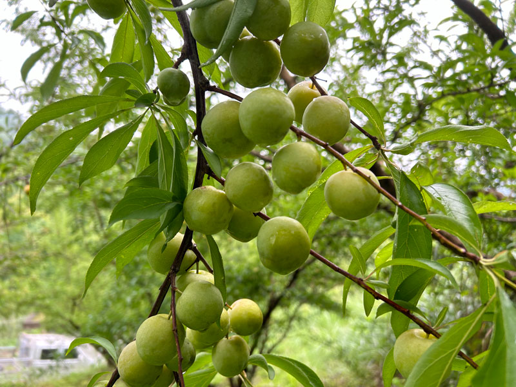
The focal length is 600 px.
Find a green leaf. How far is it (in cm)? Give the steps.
Position in the image: (407, 230)
Edge pixels: (404, 329), (407, 177)
Span in pixels = √((407 - 404)² + (329 - 177)²) = 152 px
Real span ≈ 9.2 cm
Distance = focal length × real span / span in pixels = 600 × 9.2 / 152 = 36.3 cm
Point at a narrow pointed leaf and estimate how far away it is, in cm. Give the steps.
Position in the image: (60, 111)
Edge pixels: (14, 138), (122, 98)
Span in pixels = √((122 - 14)² + (138 - 98)²) = 115 px
Real span ≈ 7.5 cm
Distance = focal length × real span / span in pixels = 600 × 7.5 / 115 = 39.1 cm
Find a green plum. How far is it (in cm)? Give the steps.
Position in the image: (282, 244)
Edge pixels: (280, 216), (286, 273)
Span in pixels = √((286 - 280)² + (273 - 216)²) = 57 px
Real span ≈ 3.3 cm
Distance = focal length × real span / span in pixels = 600 × 3.3 / 57 = 34.7 cm
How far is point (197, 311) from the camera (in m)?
0.340
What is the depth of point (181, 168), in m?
0.364
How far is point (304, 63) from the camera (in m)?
0.346
